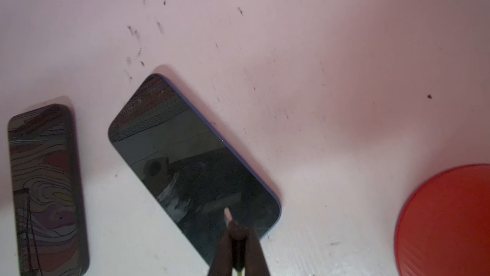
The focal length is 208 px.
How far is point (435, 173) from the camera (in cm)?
13.8
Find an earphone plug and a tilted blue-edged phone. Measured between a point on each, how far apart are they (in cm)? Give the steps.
Earphone plug: at (227, 213), depth ≈ 15.9 cm
Tilted blue-edged phone: at (191, 160), depth ≈ 17.1 cm
Offset in the image plane ≈ 4.6 cm
Depth offset = 17.1 − 15.9 = 1.2 cm
Total distance = √(offset in the image plane² + depth offset²) = √(4.6² + 1.2²) = 4.8 cm
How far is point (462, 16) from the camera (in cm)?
14.3
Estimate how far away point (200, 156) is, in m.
0.169
